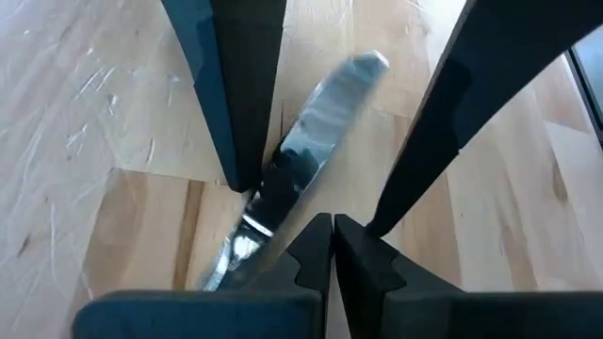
Depth-wise, the spot at pixel 415,99 or the spot at pixel 394,220: which comes first? the spot at pixel 394,220
Measure how far the spot at pixel 321,222 and the spot at pixel 305,42 are from each other. Give it in mm. 93 mm
Camera-to-spot at pixel 381,219 range? Give it in mm. 83 mm
